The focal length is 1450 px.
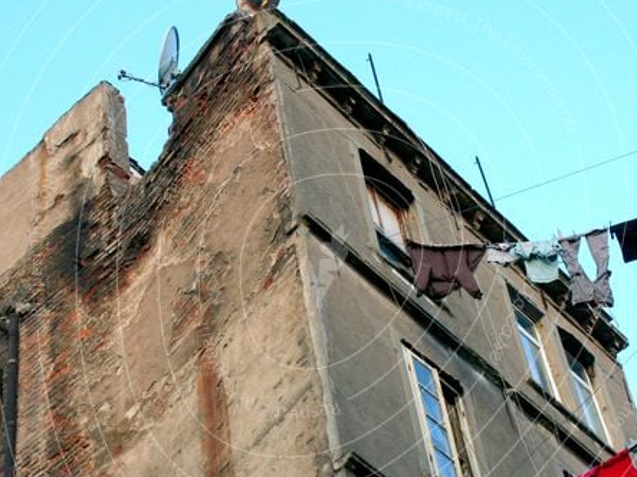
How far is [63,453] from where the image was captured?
1817 centimetres

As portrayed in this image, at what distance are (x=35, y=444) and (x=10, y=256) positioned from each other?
14.4 feet

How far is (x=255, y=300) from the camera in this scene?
16398mm

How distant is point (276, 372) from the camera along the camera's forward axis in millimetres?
15314

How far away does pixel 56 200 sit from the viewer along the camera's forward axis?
73.3 feet

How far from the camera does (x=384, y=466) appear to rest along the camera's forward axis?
14.4 m

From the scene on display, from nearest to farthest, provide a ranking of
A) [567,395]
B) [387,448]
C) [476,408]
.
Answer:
[387,448], [476,408], [567,395]

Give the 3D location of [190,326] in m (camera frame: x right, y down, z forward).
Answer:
(-1.52, 1.05, 17.26)

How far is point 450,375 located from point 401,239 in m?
2.61

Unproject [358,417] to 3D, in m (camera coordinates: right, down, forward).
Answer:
(0.41, 1.82, 14.69)

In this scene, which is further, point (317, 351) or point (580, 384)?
point (580, 384)

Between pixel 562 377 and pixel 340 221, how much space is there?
225 inches

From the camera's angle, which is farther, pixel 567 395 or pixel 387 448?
pixel 567 395

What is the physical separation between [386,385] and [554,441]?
4493mm

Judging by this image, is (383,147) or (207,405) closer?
(207,405)

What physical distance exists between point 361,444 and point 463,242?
7.47 m

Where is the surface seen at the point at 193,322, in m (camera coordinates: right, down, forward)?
(-1.49, 1.00, 17.25)

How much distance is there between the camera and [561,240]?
1724cm

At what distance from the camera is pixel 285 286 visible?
16.1 m

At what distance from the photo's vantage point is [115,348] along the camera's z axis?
18.6 m

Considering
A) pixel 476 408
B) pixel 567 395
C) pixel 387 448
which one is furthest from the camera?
pixel 567 395

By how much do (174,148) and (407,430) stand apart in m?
6.52

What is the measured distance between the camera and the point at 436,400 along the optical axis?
16.8 m
